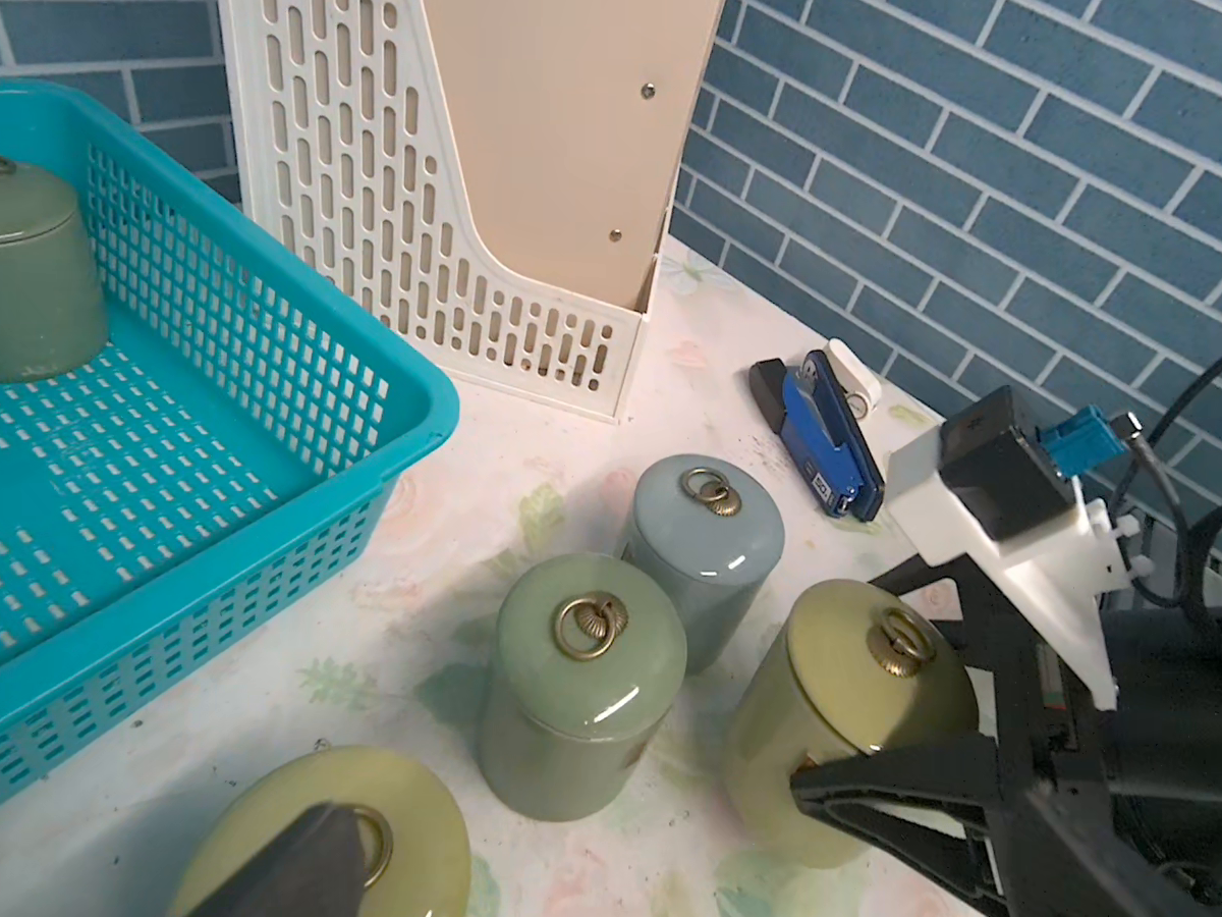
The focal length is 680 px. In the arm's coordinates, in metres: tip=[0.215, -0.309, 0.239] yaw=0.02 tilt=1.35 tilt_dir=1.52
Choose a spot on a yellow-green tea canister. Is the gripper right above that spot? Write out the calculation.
Yellow-green tea canister: at (839, 696)
Where the gripper would land: below the picture
Offset right in the picture ≈ 0.095 m
Offset up in the picture ≈ 0.092 m
Picture right, in the arm's axes = (cos(yaw), sin(yaw)) = (cos(0.02), sin(0.02)) = (1.000, 0.020)
Picture up, in the arm's axes = (-sin(yaw), cos(yaw)) = (-0.020, 1.000)
Move = offset right × picture right + offset up × picture up = 0.095 × (1.000, 0.020) + 0.092 × (-0.020, 1.000) = (0.093, 0.094) m
Goal = tip + move = (0.215, -0.309) + (0.093, 0.094) = (0.308, -0.215) m
Length of the move = √(0.093² + 0.094²) = 0.132 m
Lined up (within 0.02 m)? 0.132 ≥ 0.02, so no
